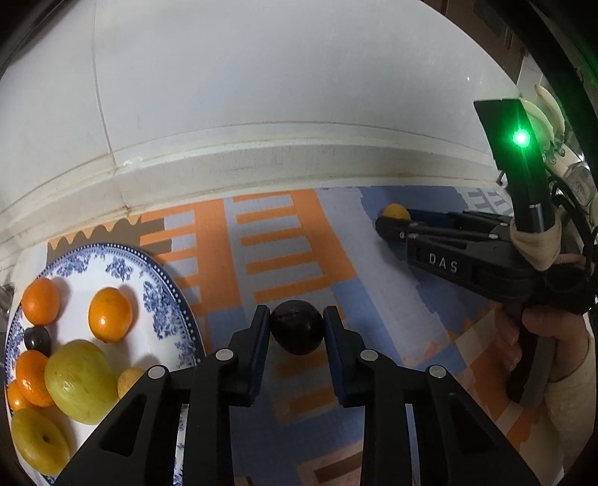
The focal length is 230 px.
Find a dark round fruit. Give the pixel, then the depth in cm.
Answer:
[297,327], 10.6 cm

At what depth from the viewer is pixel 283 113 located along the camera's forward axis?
19.2 cm

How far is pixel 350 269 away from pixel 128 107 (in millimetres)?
237

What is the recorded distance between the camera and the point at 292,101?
18.4 centimetres

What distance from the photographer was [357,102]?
0.659 ft

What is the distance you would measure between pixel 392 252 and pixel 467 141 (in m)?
0.310

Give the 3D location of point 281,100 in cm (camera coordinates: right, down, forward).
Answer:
(-1.4, -14.3, 18.0)

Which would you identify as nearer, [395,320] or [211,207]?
[395,320]

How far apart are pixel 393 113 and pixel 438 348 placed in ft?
0.829

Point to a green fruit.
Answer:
[80, 381]

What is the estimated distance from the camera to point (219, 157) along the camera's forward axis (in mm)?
193

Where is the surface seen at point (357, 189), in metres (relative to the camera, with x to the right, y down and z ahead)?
(0.066, -0.070, 0.237)

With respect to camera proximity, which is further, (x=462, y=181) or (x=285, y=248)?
(x=462, y=181)

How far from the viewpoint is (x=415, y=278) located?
0.575 feet

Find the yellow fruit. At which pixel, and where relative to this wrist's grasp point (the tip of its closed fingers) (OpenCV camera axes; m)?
(396,211), offset (0.092, -0.074, 0.063)

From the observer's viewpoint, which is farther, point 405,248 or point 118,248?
point 405,248

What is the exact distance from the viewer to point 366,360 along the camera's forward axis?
0.239 feet

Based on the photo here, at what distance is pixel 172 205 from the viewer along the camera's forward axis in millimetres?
192

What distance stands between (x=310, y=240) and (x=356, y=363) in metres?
0.122

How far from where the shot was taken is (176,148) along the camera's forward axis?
179mm
